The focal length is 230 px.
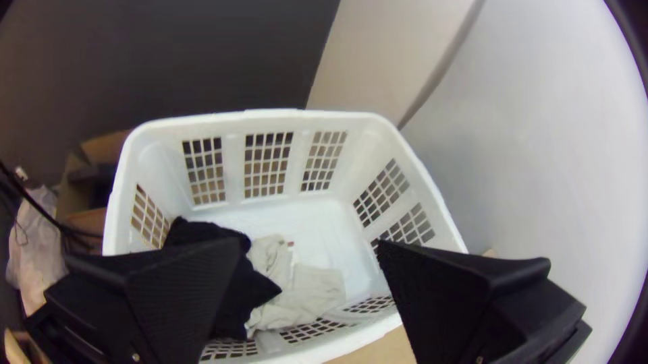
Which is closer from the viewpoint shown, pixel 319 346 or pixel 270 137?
pixel 319 346

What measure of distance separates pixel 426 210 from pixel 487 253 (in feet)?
0.583

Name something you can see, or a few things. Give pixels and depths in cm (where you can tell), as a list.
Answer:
- cardboard box [108,145]
- pale cloth [310,290]: 47.5 cm
- white bag [35,245]

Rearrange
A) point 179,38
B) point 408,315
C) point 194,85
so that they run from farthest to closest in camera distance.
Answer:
1. point 194,85
2. point 179,38
3. point 408,315

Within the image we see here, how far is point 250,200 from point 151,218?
10.31 inches

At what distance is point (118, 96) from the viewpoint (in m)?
0.723

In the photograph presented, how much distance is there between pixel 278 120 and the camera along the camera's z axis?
1.425 ft

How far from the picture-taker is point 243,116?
0.406 meters

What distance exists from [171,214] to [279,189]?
0.272 metres

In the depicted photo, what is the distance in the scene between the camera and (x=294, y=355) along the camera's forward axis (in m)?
0.208

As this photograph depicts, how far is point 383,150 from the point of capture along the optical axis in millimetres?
515

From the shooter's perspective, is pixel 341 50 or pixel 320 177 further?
pixel 341 50

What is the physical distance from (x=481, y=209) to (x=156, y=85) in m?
1.201

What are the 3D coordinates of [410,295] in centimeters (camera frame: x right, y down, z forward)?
(3.9, 4.1, 7.5)

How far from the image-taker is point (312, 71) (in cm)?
100.6

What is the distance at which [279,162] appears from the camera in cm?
51.7

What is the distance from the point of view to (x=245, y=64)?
0.866 meters

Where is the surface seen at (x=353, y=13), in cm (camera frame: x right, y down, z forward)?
(17.0, -64.3, 68.0)
